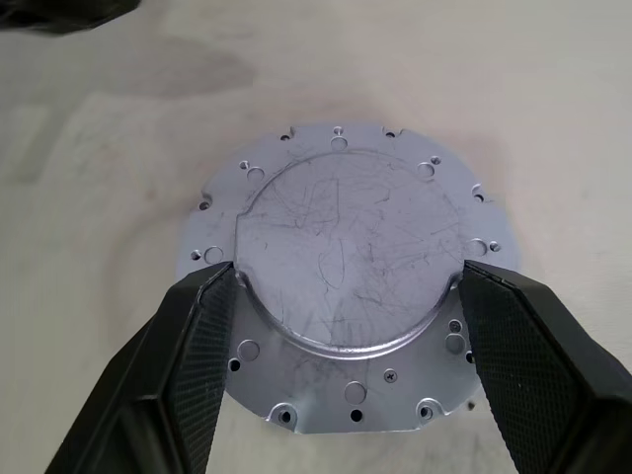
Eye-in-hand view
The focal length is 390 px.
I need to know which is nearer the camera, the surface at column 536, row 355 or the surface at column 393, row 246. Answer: It looks like the surface at column 536, row 355 is nearer.
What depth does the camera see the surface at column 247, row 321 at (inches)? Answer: It's about 3.9 in away.
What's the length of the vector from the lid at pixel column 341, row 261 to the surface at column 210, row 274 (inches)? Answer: Somewhere around 1.3 in.
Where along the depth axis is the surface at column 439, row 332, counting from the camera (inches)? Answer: Maybe 3.8 in.
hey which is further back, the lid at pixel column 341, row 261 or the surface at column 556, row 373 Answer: I'd go with the lid at pixel column 341, row 261.
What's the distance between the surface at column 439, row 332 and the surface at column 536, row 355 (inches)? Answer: Best guess: 1.2 in.
